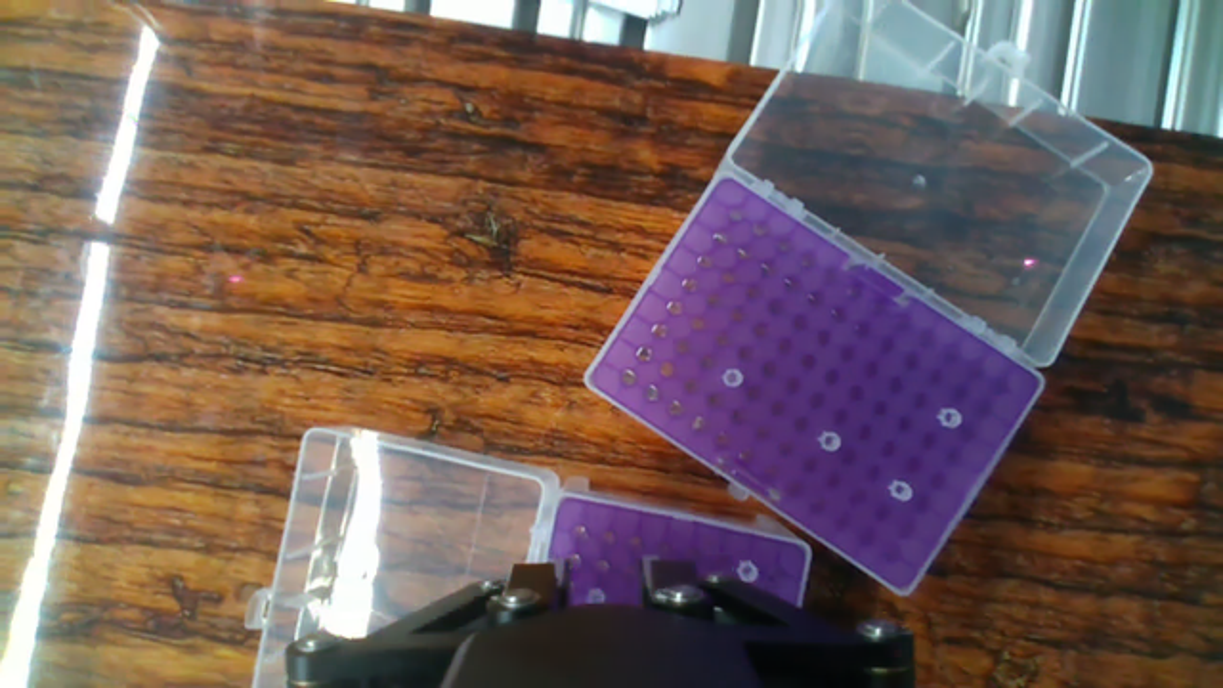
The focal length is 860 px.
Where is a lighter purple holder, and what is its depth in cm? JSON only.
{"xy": [778, 360], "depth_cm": 27.1}
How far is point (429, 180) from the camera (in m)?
0.32
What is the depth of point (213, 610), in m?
0.31
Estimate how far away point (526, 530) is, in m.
0.31
